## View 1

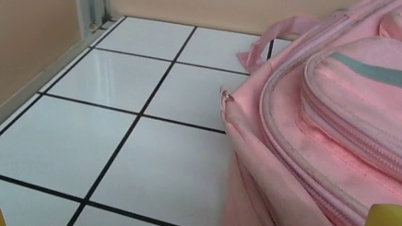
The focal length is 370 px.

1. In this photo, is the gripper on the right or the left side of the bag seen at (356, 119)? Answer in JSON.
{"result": "left"}
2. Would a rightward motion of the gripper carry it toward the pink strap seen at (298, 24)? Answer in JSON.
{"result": true}
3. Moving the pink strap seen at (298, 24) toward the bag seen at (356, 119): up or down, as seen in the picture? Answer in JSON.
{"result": "down"}
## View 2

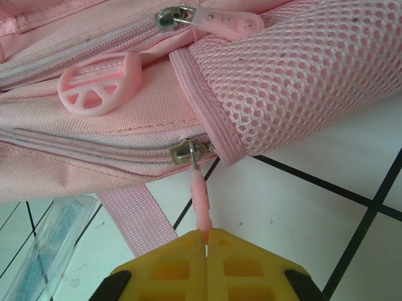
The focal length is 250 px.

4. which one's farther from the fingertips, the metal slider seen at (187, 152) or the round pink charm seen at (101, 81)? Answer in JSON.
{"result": "round pink charm"}
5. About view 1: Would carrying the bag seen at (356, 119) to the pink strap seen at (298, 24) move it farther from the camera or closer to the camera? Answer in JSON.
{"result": "farther"}
